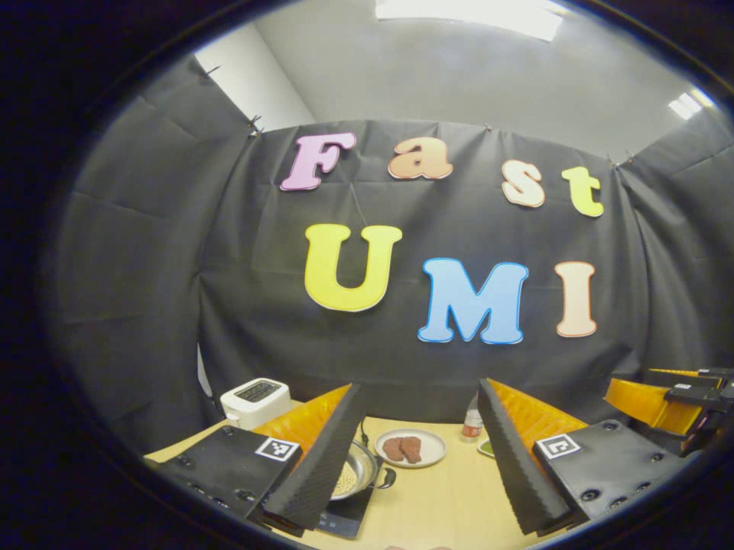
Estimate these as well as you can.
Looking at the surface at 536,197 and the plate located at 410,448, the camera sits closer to the plate located at 410,448.
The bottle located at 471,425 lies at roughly 0.634 metres from the camera.
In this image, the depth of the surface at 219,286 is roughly 1.057 metres.
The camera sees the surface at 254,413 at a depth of 0.566 metres.
